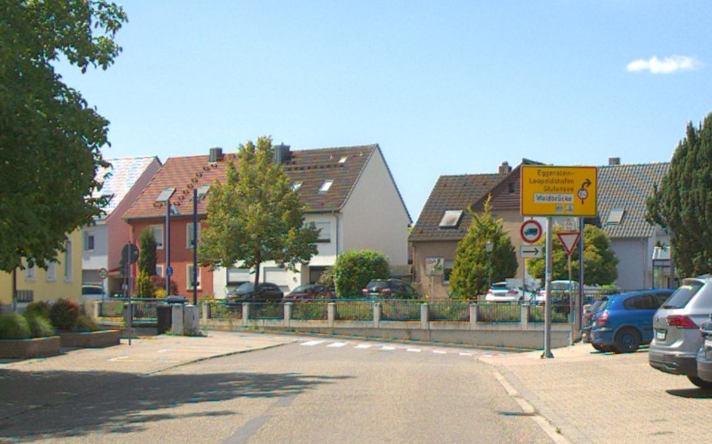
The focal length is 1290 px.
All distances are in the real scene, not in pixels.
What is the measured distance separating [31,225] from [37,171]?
5.13 ft

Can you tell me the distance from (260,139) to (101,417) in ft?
178

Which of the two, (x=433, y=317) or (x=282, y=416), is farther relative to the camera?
(x=433, y=317)

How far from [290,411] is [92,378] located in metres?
10.1

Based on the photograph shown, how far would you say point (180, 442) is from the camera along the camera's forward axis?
43.9ft

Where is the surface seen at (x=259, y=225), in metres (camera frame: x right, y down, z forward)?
(-4.92, 0.20, 67.89)

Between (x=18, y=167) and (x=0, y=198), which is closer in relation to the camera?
(x=0, y=198)

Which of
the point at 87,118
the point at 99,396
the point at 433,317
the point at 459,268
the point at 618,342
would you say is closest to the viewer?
the point at 99,396

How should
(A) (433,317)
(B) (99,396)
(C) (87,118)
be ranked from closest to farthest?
(B) (99,396) → (C) (87,118) → (A) (433,317)

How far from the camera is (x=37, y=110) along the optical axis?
2174cm

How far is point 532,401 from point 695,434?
502 cm

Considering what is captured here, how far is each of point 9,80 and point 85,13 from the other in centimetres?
255

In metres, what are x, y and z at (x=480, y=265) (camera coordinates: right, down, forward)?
(7.44, 2.53, 77.32)

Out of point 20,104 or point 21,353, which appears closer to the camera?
point 20,104

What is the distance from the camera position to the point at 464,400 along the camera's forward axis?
18.3 m

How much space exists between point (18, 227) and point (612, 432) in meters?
12.7

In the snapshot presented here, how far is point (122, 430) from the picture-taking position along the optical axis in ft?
49.8

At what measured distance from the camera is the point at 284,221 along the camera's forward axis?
227 feet

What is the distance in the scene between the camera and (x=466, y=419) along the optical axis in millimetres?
15521

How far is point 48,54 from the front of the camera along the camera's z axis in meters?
26.0

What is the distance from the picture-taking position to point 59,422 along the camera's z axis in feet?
55.5

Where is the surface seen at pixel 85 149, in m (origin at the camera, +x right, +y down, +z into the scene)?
(-4.45, -1.13, 22.12)

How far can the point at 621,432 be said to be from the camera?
44.5ft
